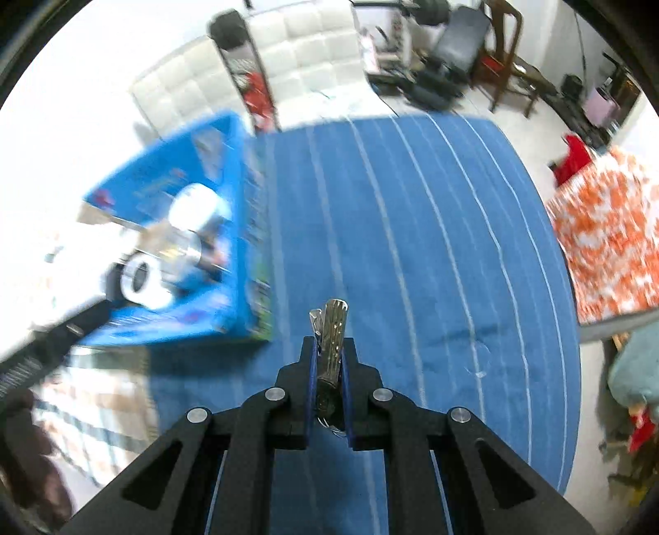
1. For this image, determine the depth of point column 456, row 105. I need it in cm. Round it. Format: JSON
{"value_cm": 131}
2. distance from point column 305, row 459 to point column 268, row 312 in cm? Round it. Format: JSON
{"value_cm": 19}
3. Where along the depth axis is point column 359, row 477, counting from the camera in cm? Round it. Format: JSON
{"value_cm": 23}
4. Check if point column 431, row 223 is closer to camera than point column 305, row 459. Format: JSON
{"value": false}
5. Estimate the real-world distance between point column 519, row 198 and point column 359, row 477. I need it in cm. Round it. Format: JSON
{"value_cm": 45}
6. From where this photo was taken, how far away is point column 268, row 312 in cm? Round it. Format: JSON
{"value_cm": 30}
